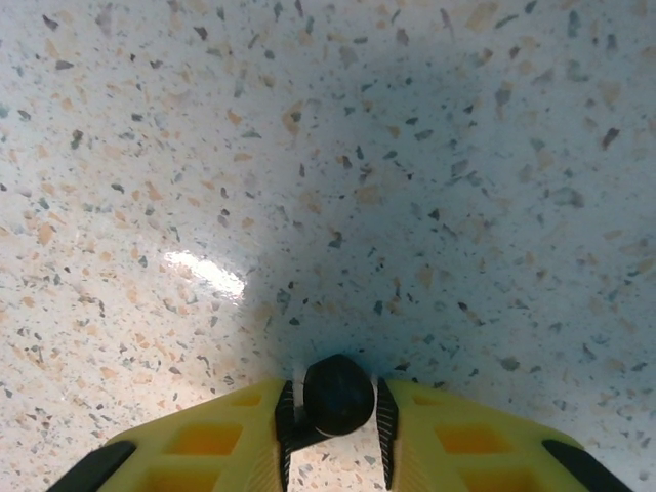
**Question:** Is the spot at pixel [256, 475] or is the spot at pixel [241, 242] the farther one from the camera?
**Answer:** The spot at pixel [241, 242].

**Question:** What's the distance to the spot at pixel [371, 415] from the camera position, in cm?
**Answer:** 8.8 centimeters.

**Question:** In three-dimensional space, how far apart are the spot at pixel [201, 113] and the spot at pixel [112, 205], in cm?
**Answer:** 3.0 centimeters.

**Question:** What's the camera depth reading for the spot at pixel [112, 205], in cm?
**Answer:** 8.8 centimeters.

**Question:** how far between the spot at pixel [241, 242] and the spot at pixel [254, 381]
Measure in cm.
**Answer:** 3.5 centimeters.

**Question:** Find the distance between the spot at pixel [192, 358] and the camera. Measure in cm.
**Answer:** 9.7 centimeters.

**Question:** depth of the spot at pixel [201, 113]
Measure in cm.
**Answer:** 7.9 centimeters.

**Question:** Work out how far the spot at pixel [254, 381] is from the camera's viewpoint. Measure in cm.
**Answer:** 9.7 centimeters.

